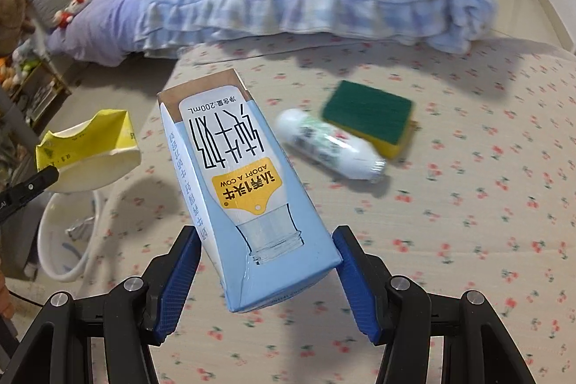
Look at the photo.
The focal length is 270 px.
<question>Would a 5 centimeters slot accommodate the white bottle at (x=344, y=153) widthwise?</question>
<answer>Yes</answer>
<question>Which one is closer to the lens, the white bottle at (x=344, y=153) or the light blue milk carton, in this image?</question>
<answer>light blue milk carton</answer>
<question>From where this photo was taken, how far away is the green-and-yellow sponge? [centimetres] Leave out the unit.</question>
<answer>24.7</answer>
